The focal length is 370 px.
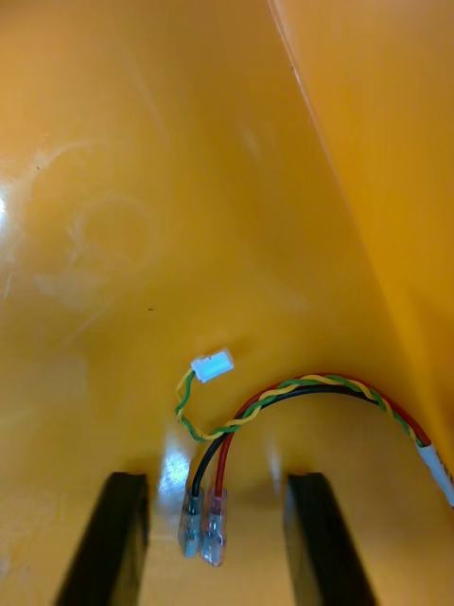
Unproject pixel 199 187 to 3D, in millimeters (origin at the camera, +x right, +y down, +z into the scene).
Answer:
(-4, -25, 79)

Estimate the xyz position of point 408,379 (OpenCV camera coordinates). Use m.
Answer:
(0.048, 0.020, 0.095)

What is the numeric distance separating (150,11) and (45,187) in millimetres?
40

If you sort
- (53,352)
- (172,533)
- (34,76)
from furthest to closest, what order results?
(172,533)
(53,352)
(34,76)

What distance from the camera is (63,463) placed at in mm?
103

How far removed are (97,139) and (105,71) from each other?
0.013 metres

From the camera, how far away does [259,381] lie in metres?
0.095

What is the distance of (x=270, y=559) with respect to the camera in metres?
0.116

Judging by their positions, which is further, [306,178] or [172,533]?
[172,533]

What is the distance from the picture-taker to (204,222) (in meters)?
0.082

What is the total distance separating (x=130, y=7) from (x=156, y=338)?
67 mm

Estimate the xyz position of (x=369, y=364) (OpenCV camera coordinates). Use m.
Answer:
(0.038, 0.015, 0.093)

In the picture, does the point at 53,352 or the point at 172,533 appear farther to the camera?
the point at 172,533

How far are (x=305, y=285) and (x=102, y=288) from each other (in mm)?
47

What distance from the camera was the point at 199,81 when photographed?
0.073 m

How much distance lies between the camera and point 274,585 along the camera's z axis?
0.121m

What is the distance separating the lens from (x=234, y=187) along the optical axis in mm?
79

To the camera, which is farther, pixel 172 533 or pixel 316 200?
pixel 172 533

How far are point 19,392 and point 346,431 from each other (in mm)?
86

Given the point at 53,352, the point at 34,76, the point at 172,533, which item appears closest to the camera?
the point at 34,76

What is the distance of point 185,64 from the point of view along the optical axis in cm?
7.2

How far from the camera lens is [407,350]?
92mm

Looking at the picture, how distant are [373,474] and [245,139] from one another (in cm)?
9.5
